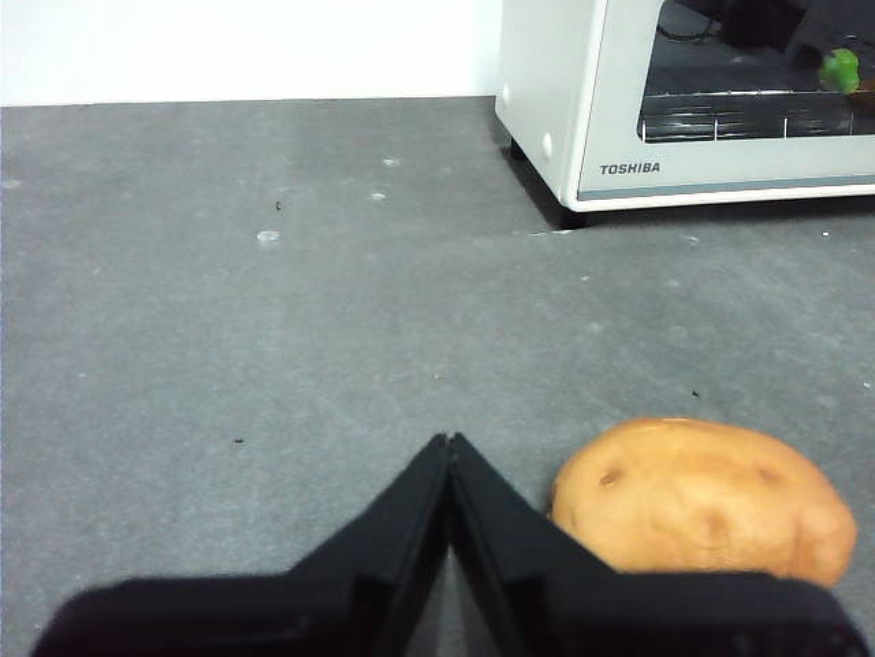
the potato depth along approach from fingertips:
60 mm
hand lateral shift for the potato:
Right: 67 mm
